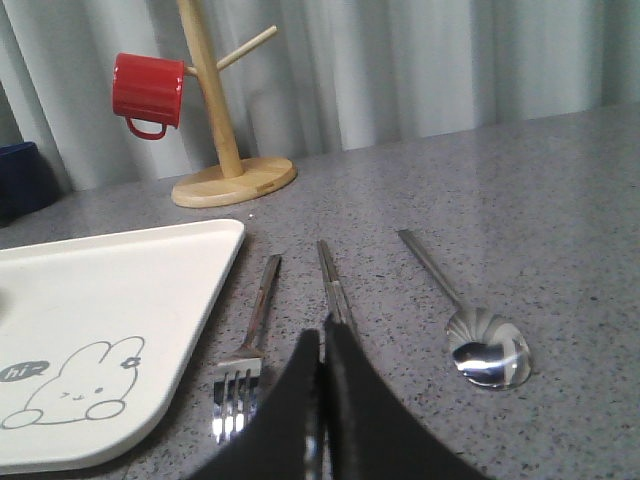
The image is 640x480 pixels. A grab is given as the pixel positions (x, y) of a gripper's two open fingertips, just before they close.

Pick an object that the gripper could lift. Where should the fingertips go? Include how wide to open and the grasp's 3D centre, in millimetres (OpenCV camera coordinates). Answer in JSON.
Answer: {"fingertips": [[195, 401], [287, 389]], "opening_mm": 46, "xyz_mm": [-37, 82, 244]}

